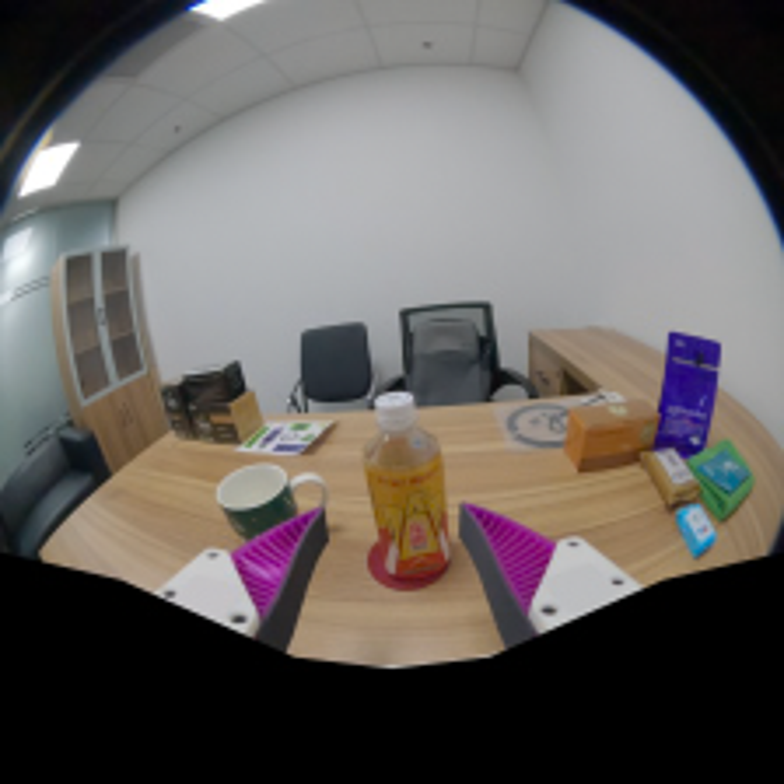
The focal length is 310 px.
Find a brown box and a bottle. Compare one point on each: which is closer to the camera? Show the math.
Brown box: pixel (614, 435), depth ≈ 34.8 cm
Bottle: pixel (404, 467), depth ≈ 21.9 cm
Comparison: 21.9 < 34.8
Closer to the camera: bottle
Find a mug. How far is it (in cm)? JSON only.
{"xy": [271, 505], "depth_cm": 27.8}
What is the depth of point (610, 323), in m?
1.24
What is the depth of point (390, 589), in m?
0.26
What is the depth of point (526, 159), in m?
1.26
